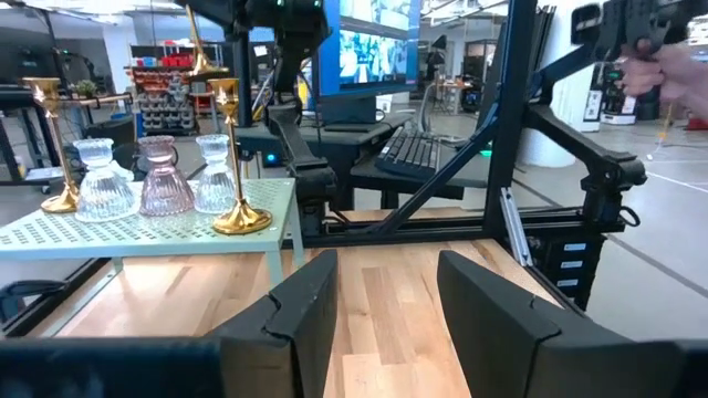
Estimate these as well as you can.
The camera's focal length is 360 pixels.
Q1. How far is the tall gold holder @ (247,220) from my fingertips (cm)?
A1. About 32.0 cm.

